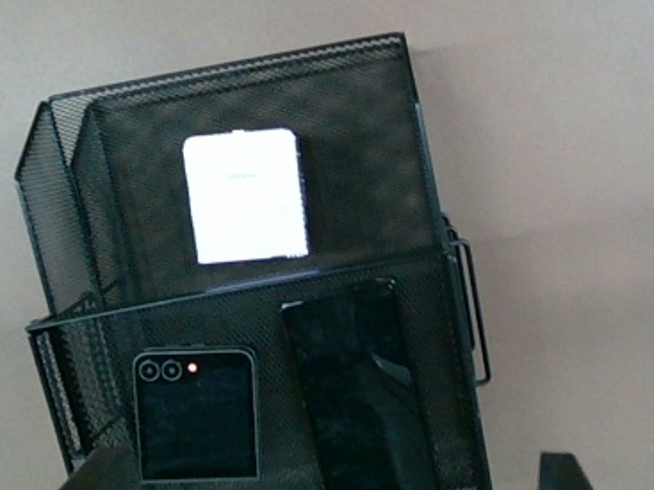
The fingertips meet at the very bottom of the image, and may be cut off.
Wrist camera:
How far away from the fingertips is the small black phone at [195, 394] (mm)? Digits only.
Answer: 271
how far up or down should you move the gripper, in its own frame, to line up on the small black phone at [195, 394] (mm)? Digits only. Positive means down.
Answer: 74
